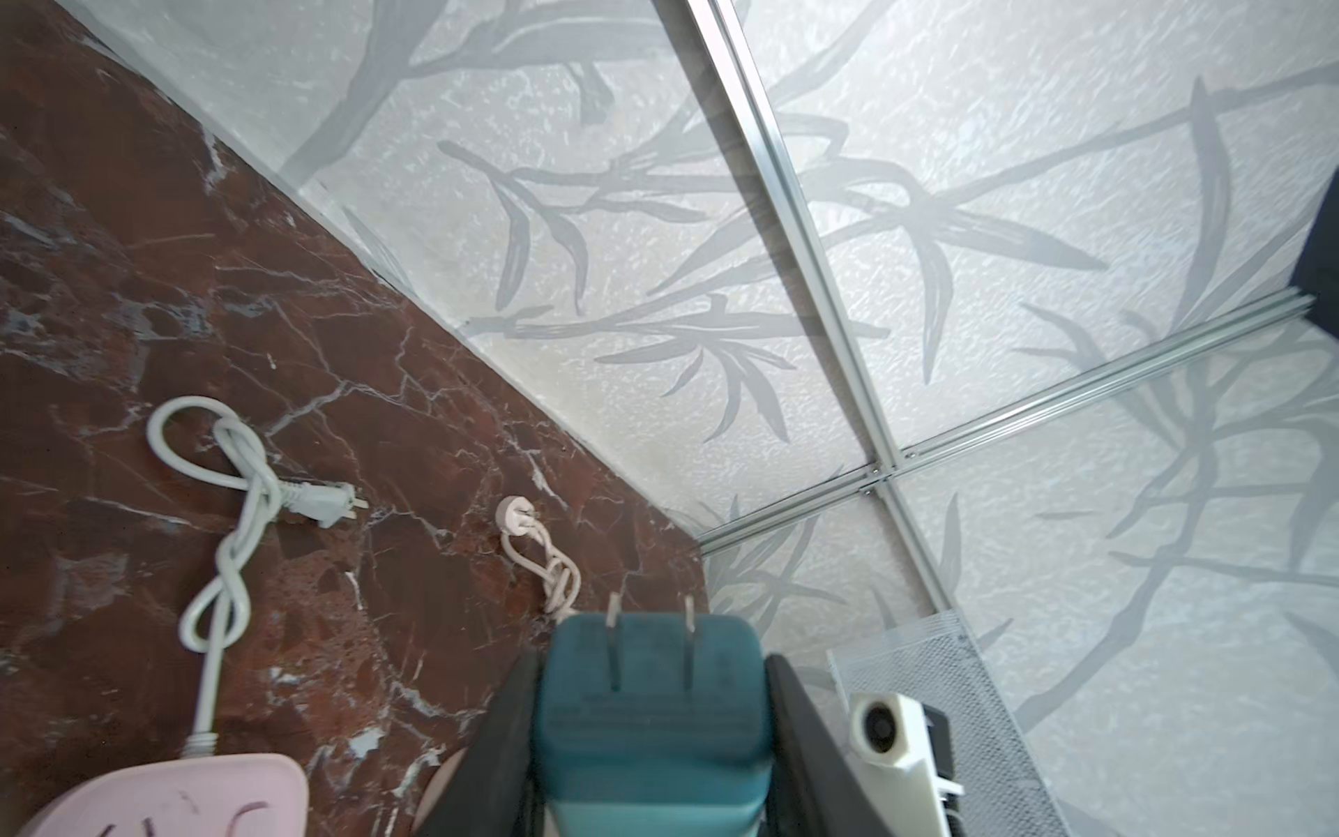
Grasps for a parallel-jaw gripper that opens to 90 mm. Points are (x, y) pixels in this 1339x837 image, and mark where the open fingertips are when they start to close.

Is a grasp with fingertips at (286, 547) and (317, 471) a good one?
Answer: Yes

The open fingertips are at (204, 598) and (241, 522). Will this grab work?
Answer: No

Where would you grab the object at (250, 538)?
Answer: [[201, 511], [273, 547]]

